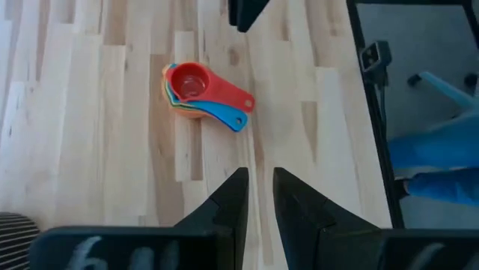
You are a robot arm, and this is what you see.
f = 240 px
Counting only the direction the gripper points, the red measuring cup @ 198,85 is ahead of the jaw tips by 29.0 centimeters.
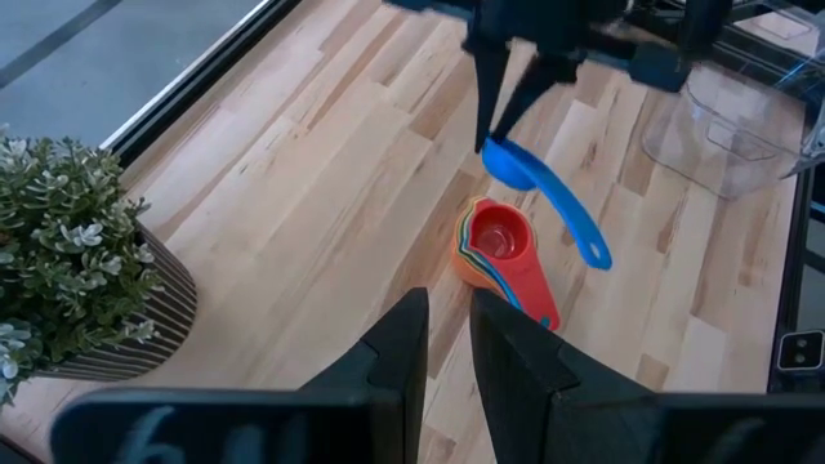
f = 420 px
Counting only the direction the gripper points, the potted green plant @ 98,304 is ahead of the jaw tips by 12.6 centimeters.
